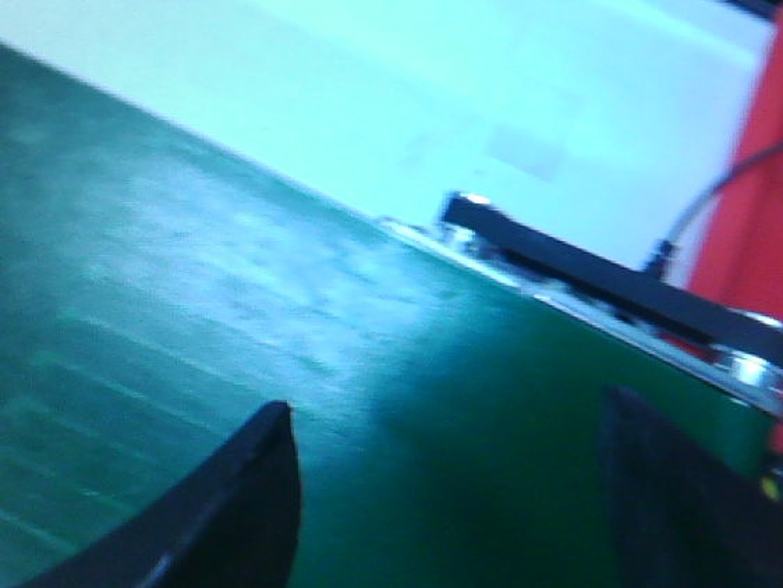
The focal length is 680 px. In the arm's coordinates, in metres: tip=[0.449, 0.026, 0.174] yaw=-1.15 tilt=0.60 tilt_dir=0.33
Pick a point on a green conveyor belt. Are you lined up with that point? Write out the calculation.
Green conveyor belt: at (181, 290)
Going straight down, the gripper lands at: (441, 440)
Offset right in the picture ≈ -0.074 m
Offset up in the picture ≈ 0.044 m
Picture right, in the arm's axes = (cos(yaw), sin(yaw)) = (cos(-1.15), sin(-1.15)) = (0.408, -0.913)
Picture up, in the arm's axes = (-sin(yaw), cos(yaw)) = (0.913, 0.408)
Move = offset right × picture right + offset up × picture up = -0.074 × (0.408, -0.913) + 0.044 × (0.913, 0.408) = (0.010, 0.086) m
Goal = tip + move = (0.449, 0.026) + (0.010, 0.086) = (0.459, 0.112) m
Length of the move = √(0.010² + 0.086²) = 0.087 m
Lined up (within 0.02 m)? 0.087 ≥ 0.02, so no
